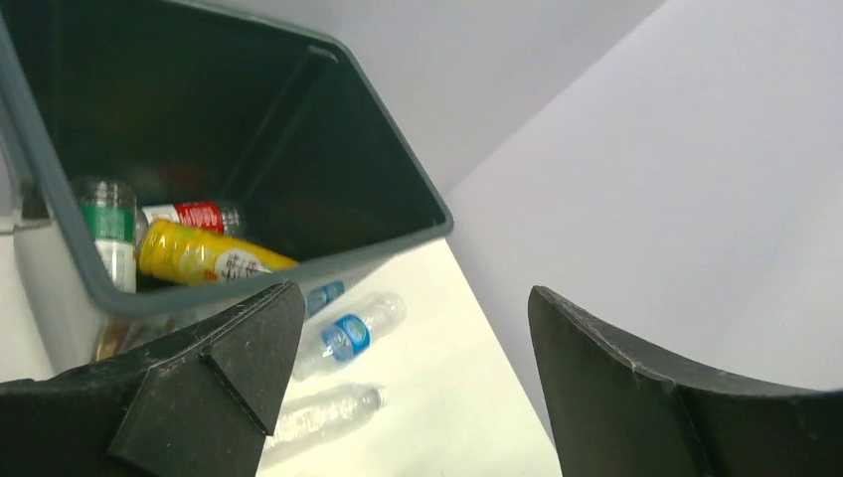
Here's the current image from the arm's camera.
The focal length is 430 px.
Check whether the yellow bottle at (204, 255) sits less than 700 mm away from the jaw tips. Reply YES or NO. YES.
